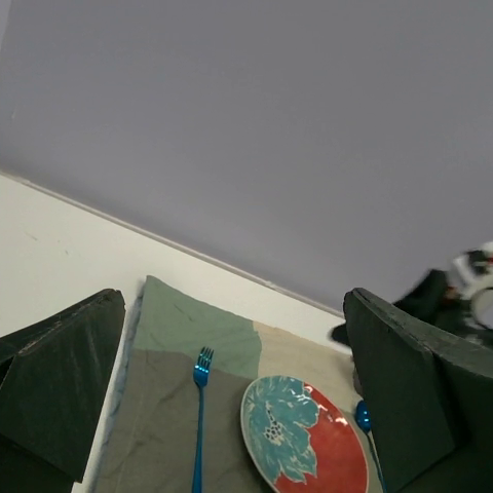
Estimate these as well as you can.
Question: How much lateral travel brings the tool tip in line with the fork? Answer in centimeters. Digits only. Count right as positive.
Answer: -6.3

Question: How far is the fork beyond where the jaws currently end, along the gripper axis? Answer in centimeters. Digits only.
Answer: 14.0

